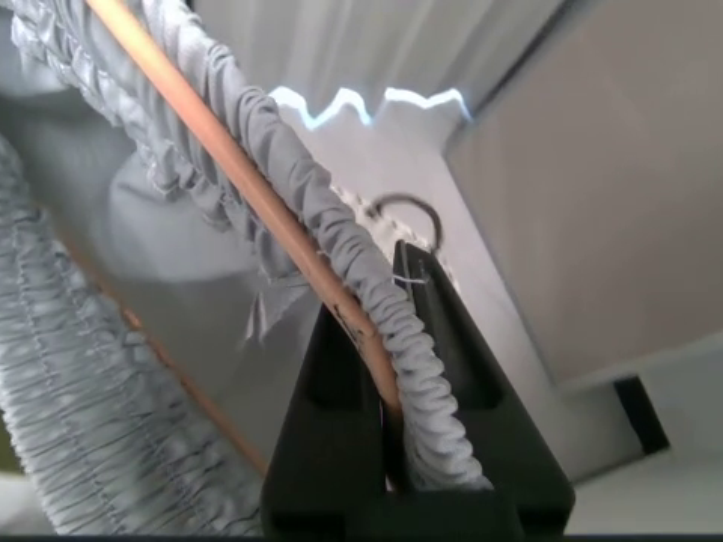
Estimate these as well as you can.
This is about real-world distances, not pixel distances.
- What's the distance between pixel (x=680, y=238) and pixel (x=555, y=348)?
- about 44.6 cm
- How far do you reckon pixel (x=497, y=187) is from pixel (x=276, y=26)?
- about 76.1 cm
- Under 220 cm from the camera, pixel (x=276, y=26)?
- yes
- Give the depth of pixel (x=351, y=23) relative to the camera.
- about 124.1 cm
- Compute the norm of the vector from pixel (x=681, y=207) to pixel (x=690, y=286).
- about 16.6 cm
